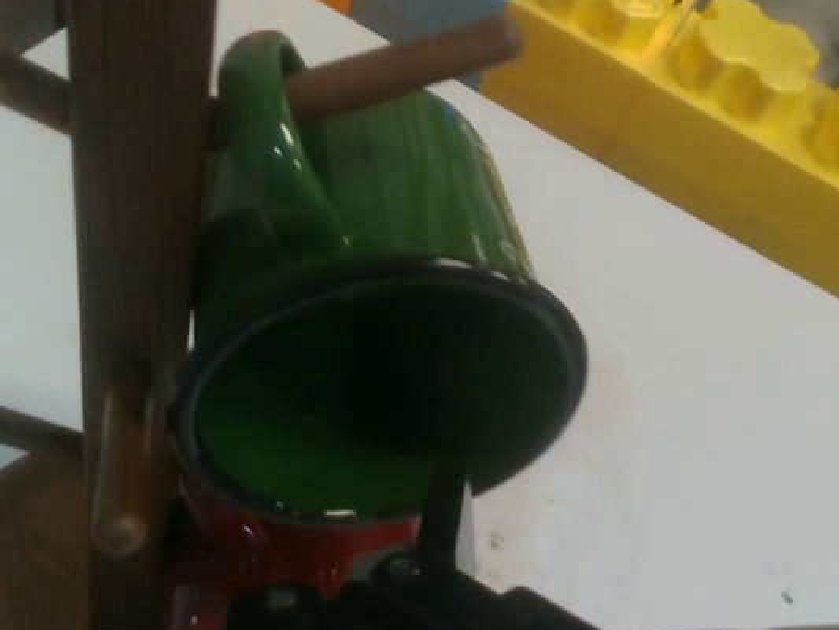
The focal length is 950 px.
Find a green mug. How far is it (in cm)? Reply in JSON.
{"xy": [383, 339], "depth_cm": 25.8}
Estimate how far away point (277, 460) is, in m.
0.233
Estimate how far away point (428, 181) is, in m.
0.192
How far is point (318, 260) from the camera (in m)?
0.172
